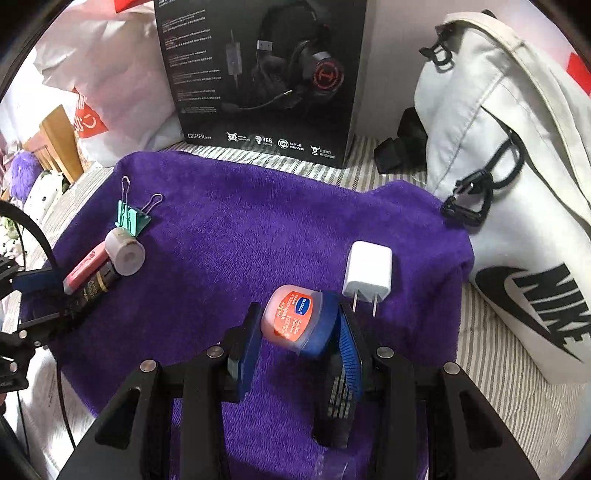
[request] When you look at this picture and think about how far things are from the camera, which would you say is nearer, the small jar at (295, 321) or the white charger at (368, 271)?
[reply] the small jar
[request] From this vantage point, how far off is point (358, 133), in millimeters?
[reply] 270 mm
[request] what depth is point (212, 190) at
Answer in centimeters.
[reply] 18.1 cm
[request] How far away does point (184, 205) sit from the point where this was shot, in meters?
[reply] 0.186 m
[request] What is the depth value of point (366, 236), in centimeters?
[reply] 15.5 cm
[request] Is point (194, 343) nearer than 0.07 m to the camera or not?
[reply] no
